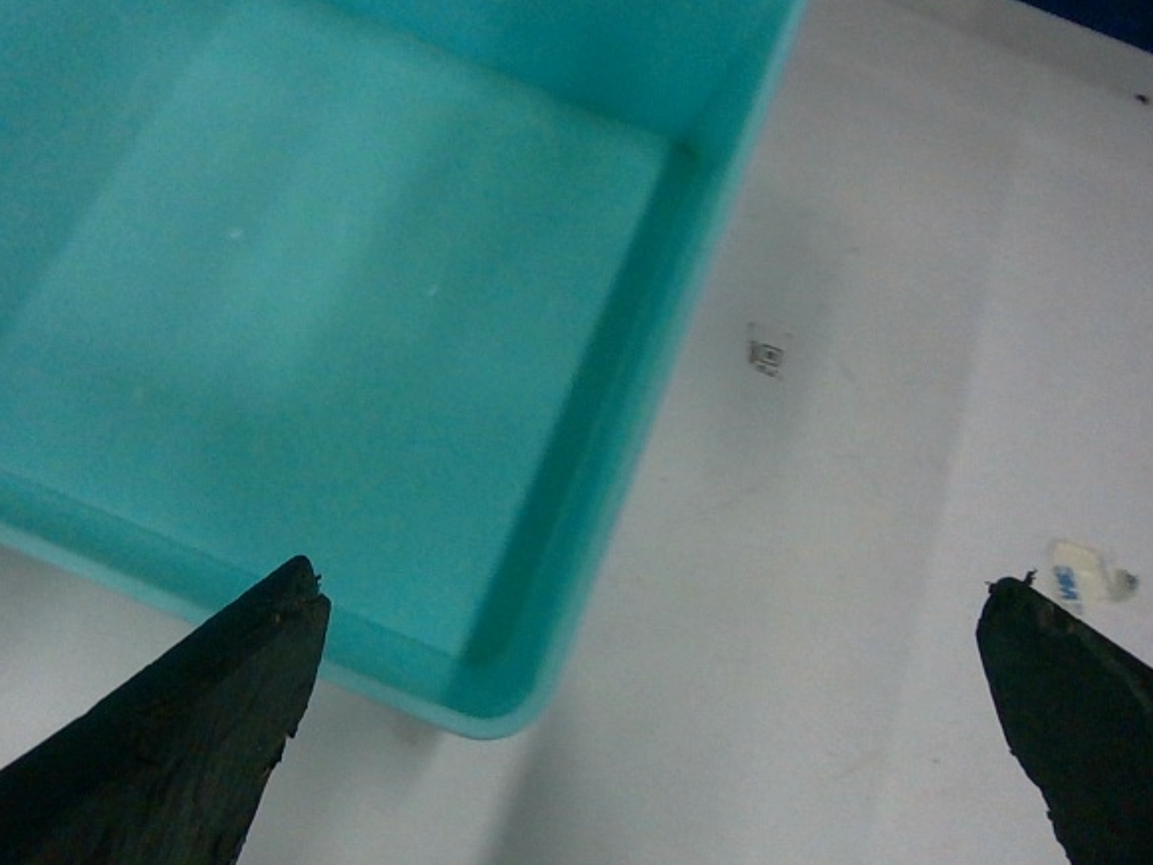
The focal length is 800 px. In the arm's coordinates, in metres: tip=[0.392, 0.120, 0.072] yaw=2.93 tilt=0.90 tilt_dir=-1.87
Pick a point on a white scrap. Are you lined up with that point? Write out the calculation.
White scrap: at (1084, 576)
Going straight down, the gripper lands at: (583, 638)
Gap right in the image ≈ 0.196 m
Gap up in the image ≈ 0.034 m
Image right, in the arm's axes = (cos(yaw), sin(yaw)) = (cos(2.93), sin(2.93)) = (-0.978, 0.210)
Image up, in the arm's axes = (-sin(yaw), cos(yaw)) = (-0.210, -0.978)
Move = gap right · image right + gap up · image up = 0.196 · (-0.978, 0.210) + 0.034 · (-0.210, -0.978) = (-0.199, 0.008) m
Target = tip + move = (0.392, 0.120) + (-0.199, 0.008) = (0.193, 0.128) m
Length of the move = √((-0.199)² + 0.008²) = 0.199 m
Lined up (within 0.02 m)? 0.199 ≥ 0.02, so no
